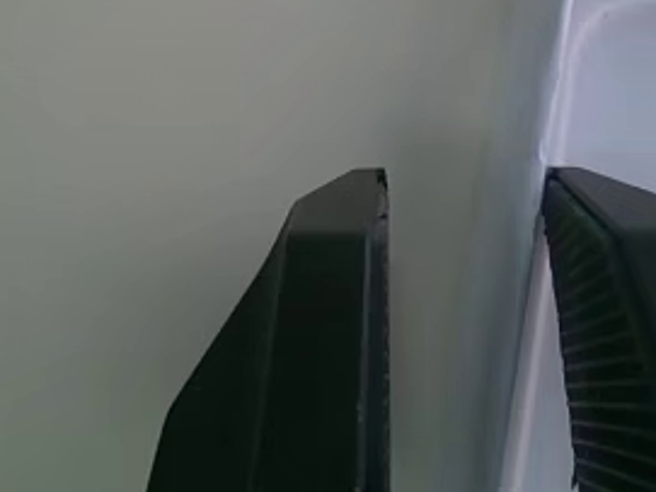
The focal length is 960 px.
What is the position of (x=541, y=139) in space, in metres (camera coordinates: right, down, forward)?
(0.024, -0.012, 0.105)

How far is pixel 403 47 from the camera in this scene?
0.125 metres

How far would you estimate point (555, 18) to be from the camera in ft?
0.340

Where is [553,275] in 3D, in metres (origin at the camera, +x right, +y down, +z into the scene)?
(0.020, 0.003, 0.086)

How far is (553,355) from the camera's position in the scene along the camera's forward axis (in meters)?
0.098

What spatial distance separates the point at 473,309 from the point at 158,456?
0.048m

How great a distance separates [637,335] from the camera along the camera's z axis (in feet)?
0.220

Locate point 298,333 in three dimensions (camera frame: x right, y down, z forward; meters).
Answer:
(-0.002, 0.006, 0.070)

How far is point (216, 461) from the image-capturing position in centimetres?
6.5

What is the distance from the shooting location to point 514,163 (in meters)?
0.107

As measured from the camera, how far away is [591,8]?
110 millimetres

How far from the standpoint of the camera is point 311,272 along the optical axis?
74 mm

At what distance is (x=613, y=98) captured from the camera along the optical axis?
109 millimetres
